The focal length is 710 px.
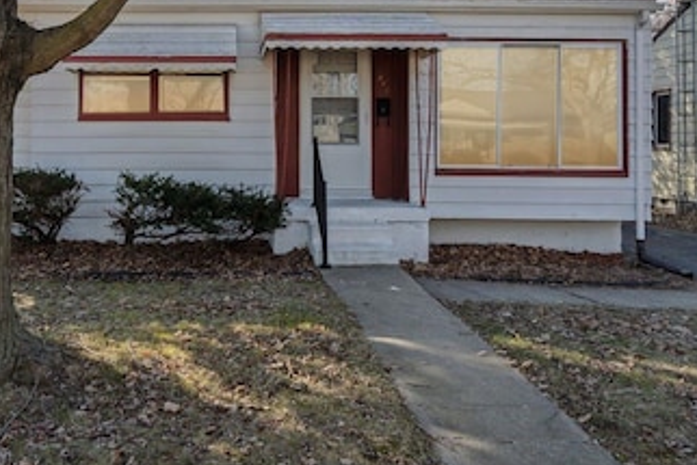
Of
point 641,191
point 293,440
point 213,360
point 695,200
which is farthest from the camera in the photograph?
point 695,200

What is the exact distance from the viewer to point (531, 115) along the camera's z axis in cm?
993

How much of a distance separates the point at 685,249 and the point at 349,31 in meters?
6.44

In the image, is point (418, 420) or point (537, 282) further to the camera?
point (537, 282)

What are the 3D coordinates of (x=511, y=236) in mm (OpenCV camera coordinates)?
(2136, 13, 10239)

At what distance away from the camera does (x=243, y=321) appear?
5818 millimetres

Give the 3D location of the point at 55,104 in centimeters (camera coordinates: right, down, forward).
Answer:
(-383, -166, 867)

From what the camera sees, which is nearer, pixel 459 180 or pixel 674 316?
pixel 674 316

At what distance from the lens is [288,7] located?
9199 mm

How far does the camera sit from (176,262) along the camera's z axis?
816 cm

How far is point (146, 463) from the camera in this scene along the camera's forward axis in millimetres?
3386

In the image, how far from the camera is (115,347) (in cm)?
489

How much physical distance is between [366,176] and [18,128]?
4697mm

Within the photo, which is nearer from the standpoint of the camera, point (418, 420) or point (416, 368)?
point (418, 420)

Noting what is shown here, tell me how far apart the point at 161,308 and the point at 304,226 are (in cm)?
301

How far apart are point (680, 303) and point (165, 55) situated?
20.3ft

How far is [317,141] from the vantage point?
9410 mm

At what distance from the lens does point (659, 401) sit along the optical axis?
16.1 ft

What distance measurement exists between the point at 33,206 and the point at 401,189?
15.8 feet

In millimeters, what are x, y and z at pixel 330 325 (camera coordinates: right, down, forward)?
(-176, 724, 5822)

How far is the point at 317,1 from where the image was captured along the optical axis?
9205mm

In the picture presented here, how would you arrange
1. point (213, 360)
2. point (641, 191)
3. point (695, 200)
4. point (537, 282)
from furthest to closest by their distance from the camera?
point (695, 200), point (641, 191), point (537, 282), point (213, 360)

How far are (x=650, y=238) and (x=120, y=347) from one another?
10339 millimetres
